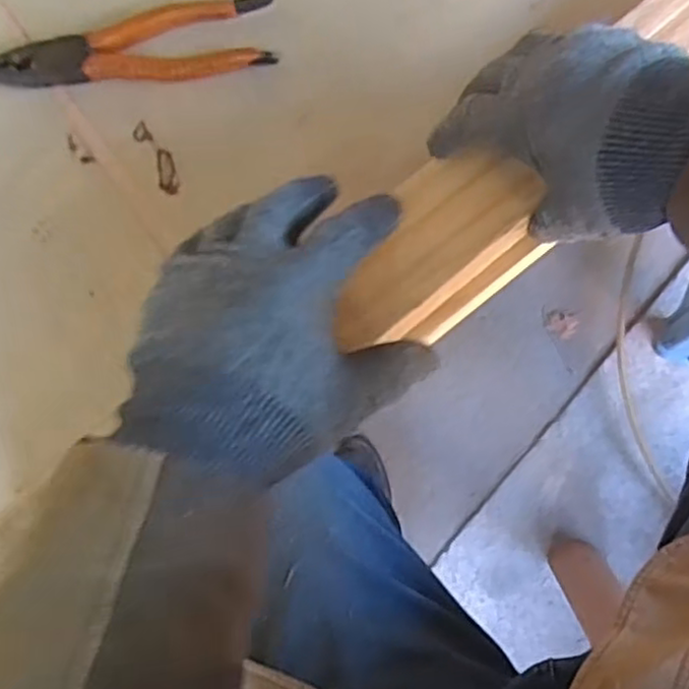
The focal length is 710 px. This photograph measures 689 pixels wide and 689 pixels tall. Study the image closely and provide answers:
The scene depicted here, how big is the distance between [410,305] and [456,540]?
673mm

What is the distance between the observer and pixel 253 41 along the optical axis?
48.2 centimetres

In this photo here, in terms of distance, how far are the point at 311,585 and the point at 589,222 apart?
0.30 meters

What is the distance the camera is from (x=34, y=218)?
1.632 feet

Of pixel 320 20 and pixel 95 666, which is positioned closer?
pixel 95 666

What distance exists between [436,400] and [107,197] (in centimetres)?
65.6

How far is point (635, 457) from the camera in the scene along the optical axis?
94.3 centimetres

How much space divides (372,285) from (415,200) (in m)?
0.05

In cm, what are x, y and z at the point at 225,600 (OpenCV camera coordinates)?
(-4.6, 9.9, 27.1)

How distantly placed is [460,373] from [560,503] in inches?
9.40

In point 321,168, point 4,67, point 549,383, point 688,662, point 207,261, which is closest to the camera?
point 207,261

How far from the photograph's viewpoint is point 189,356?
297 millimetres

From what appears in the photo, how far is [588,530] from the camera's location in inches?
37.25

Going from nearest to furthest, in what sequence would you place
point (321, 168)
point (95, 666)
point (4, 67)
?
1. point (95, 666)
2. point (321, 168)
3. point (4, 67)

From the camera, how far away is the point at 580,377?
0.99 m

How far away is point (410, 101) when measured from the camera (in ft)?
1.51

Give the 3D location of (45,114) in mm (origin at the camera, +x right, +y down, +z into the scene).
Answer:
(-202, -155, 507)

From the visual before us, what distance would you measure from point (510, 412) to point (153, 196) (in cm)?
70.0

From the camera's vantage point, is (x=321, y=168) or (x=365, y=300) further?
(x=321, y=168)

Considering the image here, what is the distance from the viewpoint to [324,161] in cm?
46.0

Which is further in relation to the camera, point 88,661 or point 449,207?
point 449,207

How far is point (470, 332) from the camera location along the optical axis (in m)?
1.06

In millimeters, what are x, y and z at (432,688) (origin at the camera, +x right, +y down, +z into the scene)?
(57, 222, 440)
